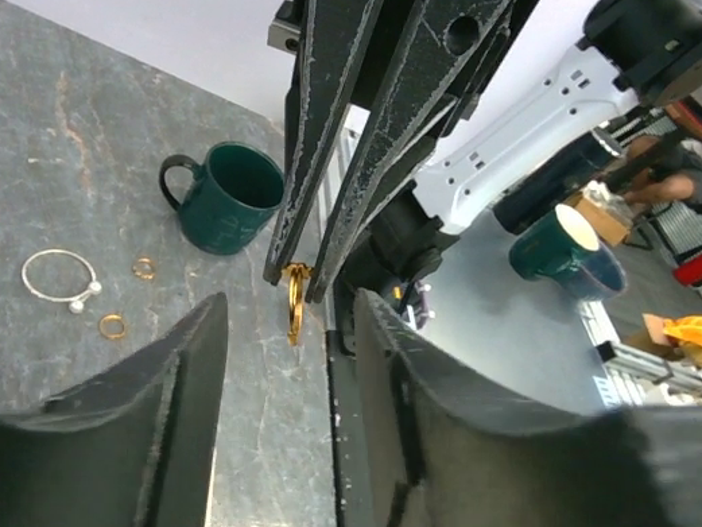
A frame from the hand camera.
Query: Would a ruler show the dark green mug at pixel (235, 220) as wider than 0.7 feet? Answer yes or no.
Result: no
Query: How far does the camera sit from the box at pixel (608, 227) (feet)?
Result: From the lens, the box at pixel (608, 227) is about 9.9 feet away.
